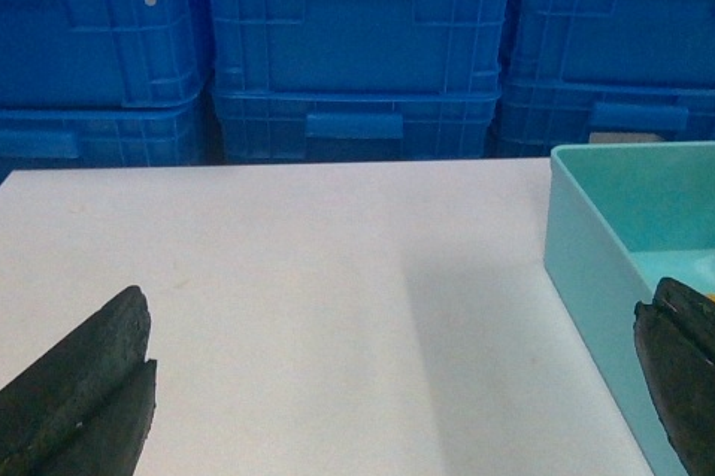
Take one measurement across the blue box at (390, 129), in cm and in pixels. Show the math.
Physical span: about 29.1 cm
Edge pixels: (221, 126), (485, 131)
Span in pixels = sqrt((485 - 221)^2 + (131 - 126)^2) = 264 px
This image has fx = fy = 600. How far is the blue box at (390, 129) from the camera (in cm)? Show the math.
Distance = focal length * physical span / span in pixels = 600 * 29.1 / 264 = 66.1 cm
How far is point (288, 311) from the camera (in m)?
0.439
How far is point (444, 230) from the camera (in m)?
0.522
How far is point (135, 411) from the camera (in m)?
0.095
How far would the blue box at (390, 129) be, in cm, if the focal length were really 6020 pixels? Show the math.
Distance = focal length * physical span / span in pixels = 6020 * 29.1 / 264 = 663.6 cm
